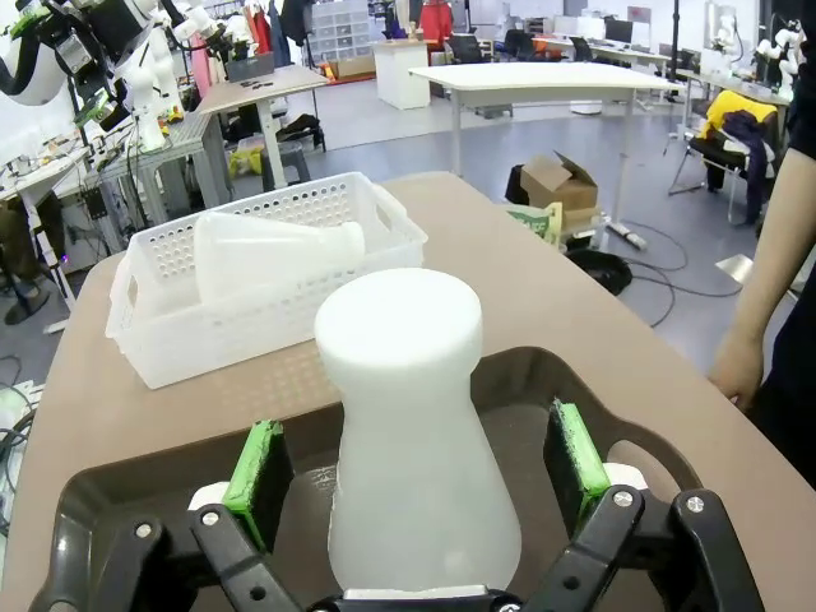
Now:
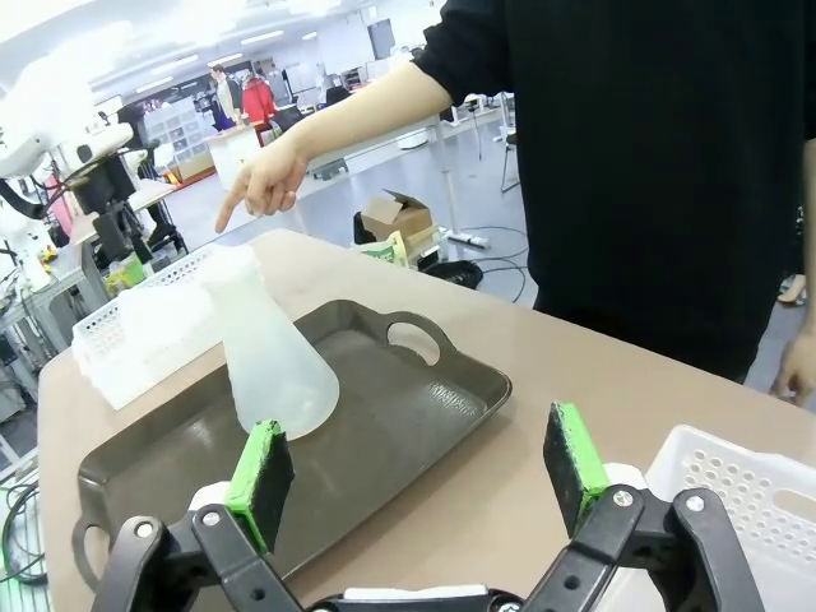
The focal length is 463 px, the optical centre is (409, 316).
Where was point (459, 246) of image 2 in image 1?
[614, 238]
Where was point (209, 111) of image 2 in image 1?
[382, 18]
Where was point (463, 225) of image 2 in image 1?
[623, 215]
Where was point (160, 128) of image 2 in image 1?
[327, 20]
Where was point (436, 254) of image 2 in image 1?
[589, 239]
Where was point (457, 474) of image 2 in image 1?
out of view
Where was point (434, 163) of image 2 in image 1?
[606, 139]
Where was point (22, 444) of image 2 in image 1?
hidden
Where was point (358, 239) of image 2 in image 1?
[510, 195]
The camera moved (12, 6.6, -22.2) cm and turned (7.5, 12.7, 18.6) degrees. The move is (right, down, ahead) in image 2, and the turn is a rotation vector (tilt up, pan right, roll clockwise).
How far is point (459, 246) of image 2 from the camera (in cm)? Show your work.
Match in image 1: (614, 238)
Lens distortion: too large to triangulate
Depth ≈ 268.3 cm
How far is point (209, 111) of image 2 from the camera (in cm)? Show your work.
Match in image 1: (382, 18)
Lens distortion: too large to triangulate
Depth ≈ 536.3 cm
